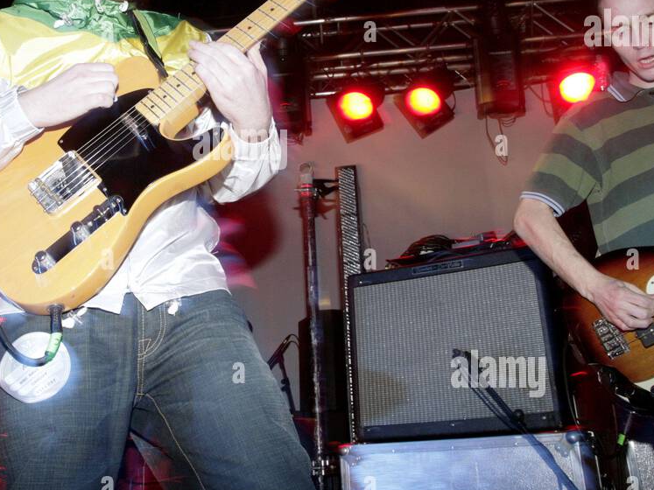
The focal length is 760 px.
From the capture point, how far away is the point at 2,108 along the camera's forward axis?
1.69 m

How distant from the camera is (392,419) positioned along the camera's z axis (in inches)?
141

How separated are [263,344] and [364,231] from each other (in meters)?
1.46

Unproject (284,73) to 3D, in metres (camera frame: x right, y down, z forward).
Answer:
(-0.35, -1.44, 6.28)

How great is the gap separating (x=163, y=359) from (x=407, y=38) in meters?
5.36

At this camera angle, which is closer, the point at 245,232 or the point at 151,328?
the point at 151,328

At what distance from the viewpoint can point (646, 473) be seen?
348 centimetres

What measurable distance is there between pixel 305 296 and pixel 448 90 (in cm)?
230

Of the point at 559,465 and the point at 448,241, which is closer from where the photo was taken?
the point at 559,465

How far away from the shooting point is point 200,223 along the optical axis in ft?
6.53

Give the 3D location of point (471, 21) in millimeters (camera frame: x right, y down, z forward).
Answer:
(1189, -1852, 6298)

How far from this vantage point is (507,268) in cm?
354

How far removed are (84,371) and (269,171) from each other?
72cm

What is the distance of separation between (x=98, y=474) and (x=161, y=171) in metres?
0.71

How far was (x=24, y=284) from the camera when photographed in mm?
1640

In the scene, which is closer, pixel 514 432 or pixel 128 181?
pixel 128 181

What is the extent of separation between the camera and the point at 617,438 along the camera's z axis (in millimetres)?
3097

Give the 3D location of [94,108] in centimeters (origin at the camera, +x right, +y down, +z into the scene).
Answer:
(-57, -33, 178)

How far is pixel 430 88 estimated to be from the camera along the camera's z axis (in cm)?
691

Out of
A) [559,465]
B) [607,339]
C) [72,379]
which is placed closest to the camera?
[72,379]

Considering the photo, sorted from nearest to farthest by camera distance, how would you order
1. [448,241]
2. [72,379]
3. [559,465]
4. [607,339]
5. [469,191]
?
1. [72,379]
2. [607,339]
3. [559,465]
4. [448,241]
5. [469,191]

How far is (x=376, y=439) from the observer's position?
141 inches

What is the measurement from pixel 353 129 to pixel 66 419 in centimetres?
619
